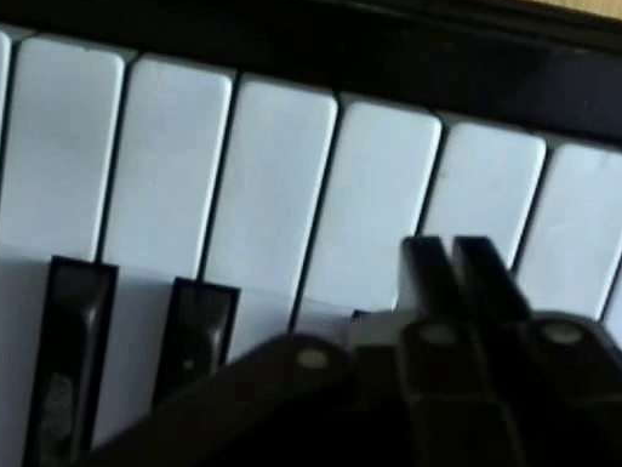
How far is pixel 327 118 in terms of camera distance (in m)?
0.195

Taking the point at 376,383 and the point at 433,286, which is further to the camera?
the point at 433,286

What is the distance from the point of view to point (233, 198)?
0.656 feet

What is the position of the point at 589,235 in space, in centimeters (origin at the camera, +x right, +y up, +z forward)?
(6.4, 0.0, 20.7)

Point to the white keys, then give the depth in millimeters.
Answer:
(274, 172), 198 millimeters

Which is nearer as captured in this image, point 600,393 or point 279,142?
point 600,393

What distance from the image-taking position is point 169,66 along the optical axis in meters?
0.190

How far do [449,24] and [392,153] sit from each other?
0.119 ft

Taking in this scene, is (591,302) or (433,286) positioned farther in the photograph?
(591,302)

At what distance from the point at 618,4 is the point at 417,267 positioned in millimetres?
878

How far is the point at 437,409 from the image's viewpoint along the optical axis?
0.104m

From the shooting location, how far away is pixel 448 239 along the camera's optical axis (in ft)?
0.674

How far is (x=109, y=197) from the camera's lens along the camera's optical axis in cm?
19.8

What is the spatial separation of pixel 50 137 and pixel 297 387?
0.343ft

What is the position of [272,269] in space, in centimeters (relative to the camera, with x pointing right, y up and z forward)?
(-0.9, -0.8, 20.6)

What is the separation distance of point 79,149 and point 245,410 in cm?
10.4

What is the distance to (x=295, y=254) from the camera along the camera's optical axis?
0.205 meters

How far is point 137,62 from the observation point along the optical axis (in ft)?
0.621
